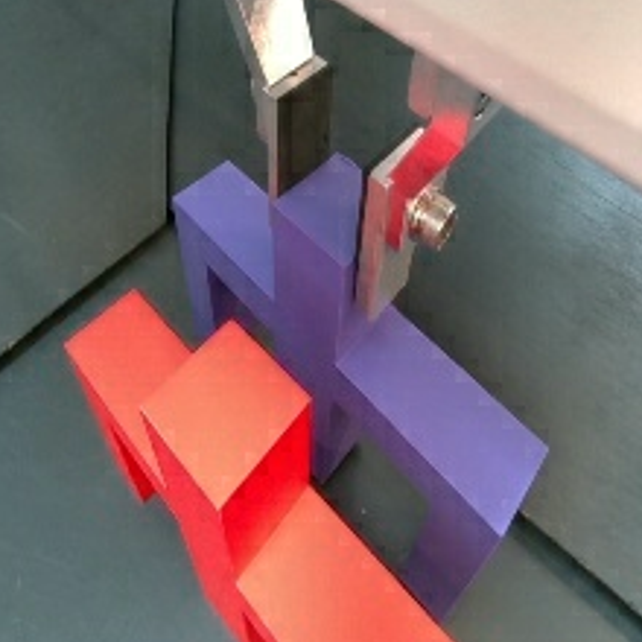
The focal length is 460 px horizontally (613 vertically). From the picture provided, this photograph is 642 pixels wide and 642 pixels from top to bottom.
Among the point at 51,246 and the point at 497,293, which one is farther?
the point at 51,246

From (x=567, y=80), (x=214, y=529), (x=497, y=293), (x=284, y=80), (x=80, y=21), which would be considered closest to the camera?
(x=567, y=80)

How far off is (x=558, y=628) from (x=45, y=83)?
328mm

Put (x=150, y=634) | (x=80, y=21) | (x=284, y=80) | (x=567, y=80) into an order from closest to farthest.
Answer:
1. (x=567, y=80)
2. (x=284, y=80)
3. (x=150, y=634)
4. (x=80, y=21)

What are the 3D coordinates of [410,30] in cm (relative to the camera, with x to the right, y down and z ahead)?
(1.4, -3.5, 7.4)

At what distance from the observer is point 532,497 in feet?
0.65

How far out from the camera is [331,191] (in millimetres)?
149

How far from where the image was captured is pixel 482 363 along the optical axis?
0.21m

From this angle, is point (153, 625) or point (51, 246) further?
point (51, 246)

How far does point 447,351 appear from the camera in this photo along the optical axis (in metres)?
0.22

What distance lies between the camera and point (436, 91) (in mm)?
105

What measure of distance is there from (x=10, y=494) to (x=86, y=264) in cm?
10.4

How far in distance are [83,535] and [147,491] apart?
3.0cm

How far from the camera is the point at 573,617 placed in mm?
188

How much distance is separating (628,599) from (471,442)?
0.323 ft

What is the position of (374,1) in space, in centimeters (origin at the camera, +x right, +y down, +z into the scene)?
(0.9, -3.9, 7.6)

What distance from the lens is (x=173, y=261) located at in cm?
28.6

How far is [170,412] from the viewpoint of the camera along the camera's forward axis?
10.9 centimetres

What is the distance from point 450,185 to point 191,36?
191mm

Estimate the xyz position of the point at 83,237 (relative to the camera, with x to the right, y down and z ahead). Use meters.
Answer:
(-0.139, -0.036, 0.262)

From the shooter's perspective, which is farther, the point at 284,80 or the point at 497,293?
the point at 497,293

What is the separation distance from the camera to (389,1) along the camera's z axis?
0.07 meters

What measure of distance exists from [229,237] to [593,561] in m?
0.18
